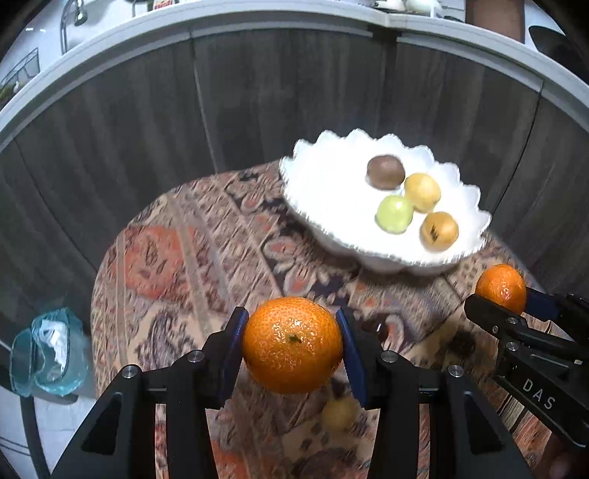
- The patterned table at (174, 261) is it farther from camera than pixel (220, 446)? Answer in JSON.
- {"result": true}
- What is the distance between the camera and pixel (198, 284) in metres? Answer in JSON.
- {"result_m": 0.239}
- What's the distance from my viewpoint to pixel (97, 300) in metres? Answer in JSON.
- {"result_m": 0.215}
